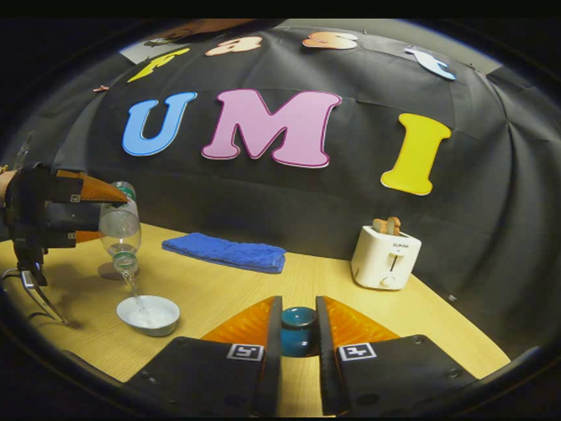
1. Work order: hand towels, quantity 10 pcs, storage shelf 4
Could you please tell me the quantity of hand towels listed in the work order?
10 pcs
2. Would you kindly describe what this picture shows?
A fisheye view shows grippers with orange fingers over a wooden table holding a clear bottle, a white bowl, a folded blue cloth and a white toaster with bread, in front of a black backdrop with colourful letters.
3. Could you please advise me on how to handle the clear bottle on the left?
Grip it gently and avoid squeezing.
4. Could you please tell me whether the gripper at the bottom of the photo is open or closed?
It is partly closed, with its fingers on either side of a teal object.
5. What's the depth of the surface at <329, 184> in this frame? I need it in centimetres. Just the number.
61.4
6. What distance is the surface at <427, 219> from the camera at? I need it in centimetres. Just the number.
56.2
